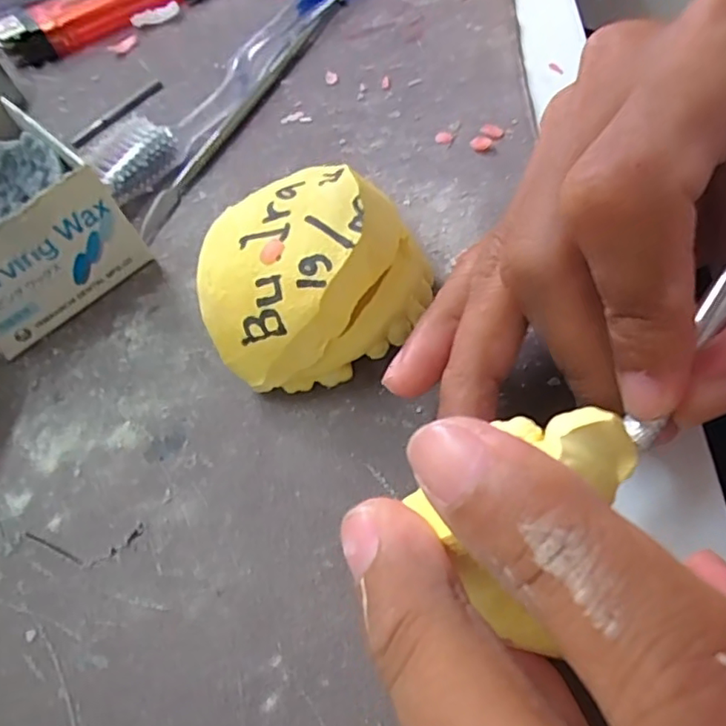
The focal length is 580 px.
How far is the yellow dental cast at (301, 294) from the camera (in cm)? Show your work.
Edges: (214, 347), (405, 223)
Physical size ≈ 6.2 cm
Apparent size = sqrt((405 - 214)^2 + (347 - 223)^2) = 228 px
Depth = focal length * physical size / apparent size = 580 * 6.2 / 228 = 15.8 cm
